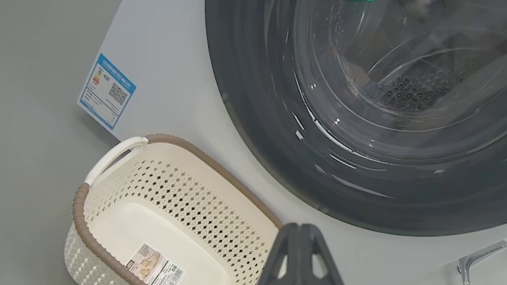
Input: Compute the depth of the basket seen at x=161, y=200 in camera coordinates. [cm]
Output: approximately 54.5 centimeters
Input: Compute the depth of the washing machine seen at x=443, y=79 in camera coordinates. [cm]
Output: approximately 41.5 centimeters
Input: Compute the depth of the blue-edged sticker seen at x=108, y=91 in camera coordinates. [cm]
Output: approximately 51.3 centimeters
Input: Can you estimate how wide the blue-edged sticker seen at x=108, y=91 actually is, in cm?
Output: approximately 7.0 centimeters
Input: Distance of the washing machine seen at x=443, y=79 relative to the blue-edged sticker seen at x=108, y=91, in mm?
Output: approximately 468 millimeters
